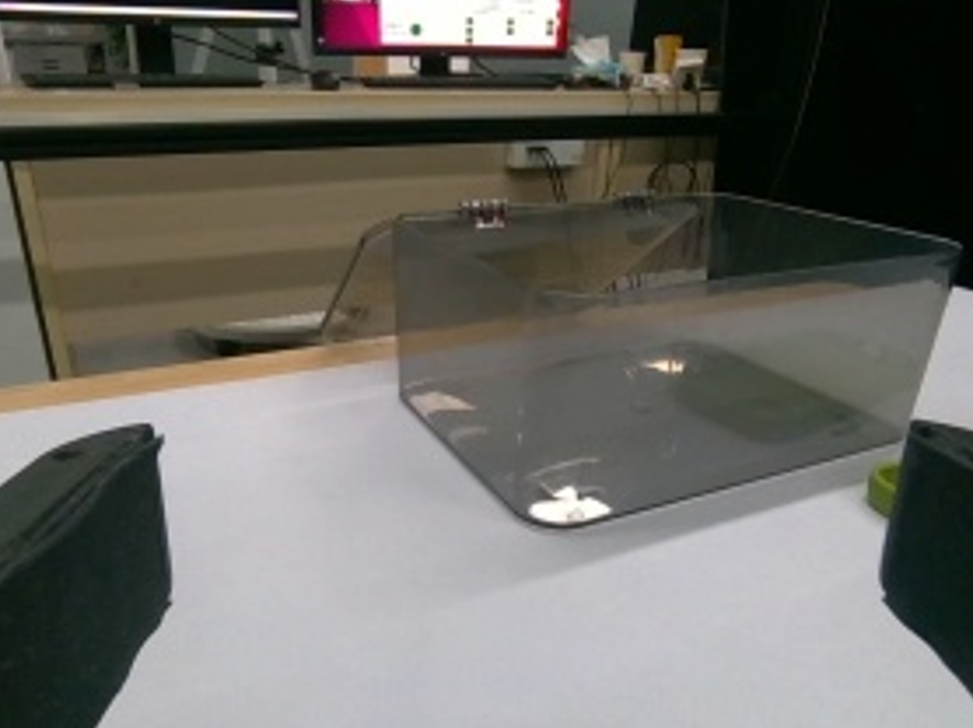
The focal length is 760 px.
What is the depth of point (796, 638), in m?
0.251
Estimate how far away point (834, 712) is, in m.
0.222
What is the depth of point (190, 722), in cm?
21.7
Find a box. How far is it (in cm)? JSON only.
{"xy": [666, 348], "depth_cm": 28.8}
